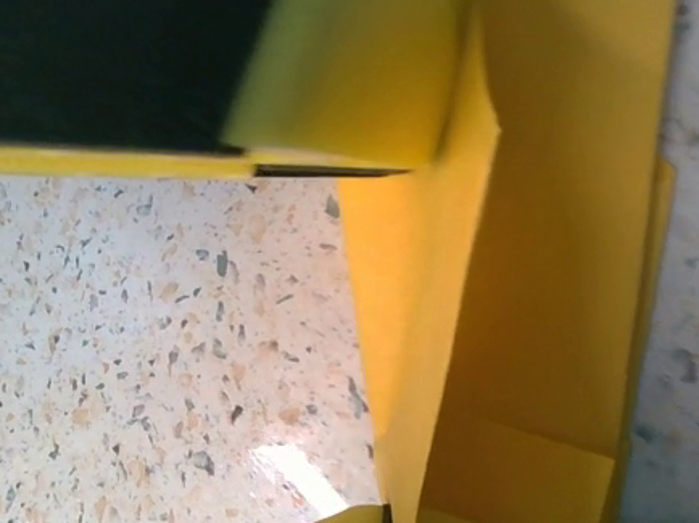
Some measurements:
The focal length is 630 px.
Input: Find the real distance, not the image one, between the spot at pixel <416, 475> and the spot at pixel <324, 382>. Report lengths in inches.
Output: 1 in
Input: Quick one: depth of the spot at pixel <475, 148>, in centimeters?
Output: 8 cm
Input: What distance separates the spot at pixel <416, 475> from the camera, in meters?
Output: 0.08 m
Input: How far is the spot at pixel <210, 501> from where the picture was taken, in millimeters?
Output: 117 mm
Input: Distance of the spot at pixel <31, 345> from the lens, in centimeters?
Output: 15 cm
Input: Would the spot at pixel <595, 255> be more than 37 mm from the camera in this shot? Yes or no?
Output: yes
